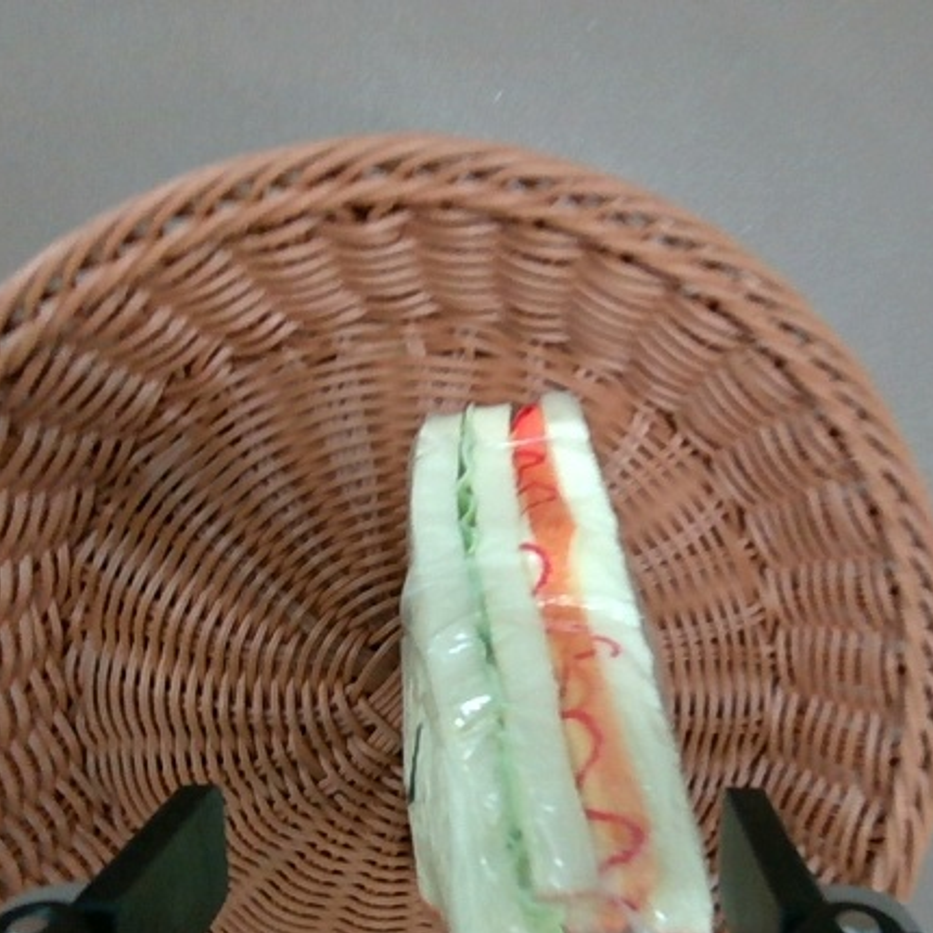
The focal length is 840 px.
Along the gripper's pointing direction, the sandwich at <537, 714> lies ahead of the fingertips by 12 millimetres.
In the eye-in-hand camera, the up/down gap between the gripper's aim and the sandwich at <537, 714> is 13 millimetres up.
Relative to my fingers, the sandwich at <537, 714> is on my right.
